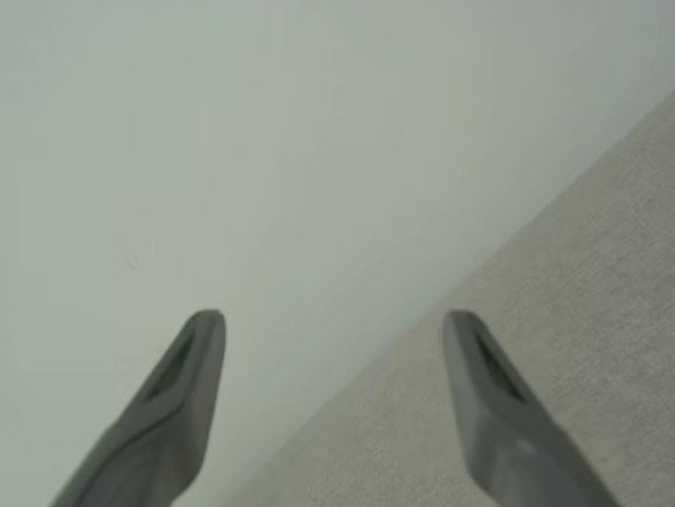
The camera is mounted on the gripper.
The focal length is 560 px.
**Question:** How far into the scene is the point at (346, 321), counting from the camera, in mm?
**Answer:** 699 mm

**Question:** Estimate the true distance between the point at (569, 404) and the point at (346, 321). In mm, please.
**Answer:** 441 mm

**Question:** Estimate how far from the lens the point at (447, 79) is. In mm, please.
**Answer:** 563 mm

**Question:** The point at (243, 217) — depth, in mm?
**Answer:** 651 mm

